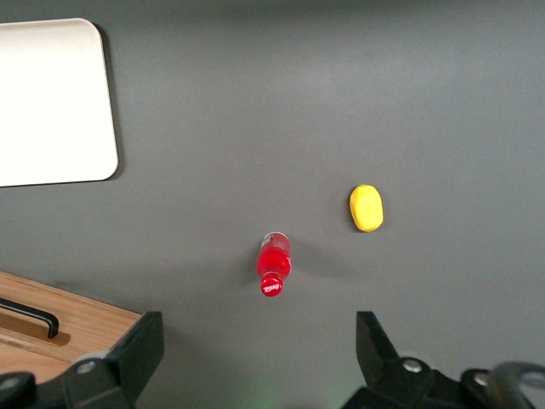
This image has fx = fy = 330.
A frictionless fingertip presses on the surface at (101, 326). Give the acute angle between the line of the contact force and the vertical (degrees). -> 90°
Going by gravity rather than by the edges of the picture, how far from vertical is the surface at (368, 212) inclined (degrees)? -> 87°
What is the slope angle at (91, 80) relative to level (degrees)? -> 0°
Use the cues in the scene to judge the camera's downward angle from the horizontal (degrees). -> 81°
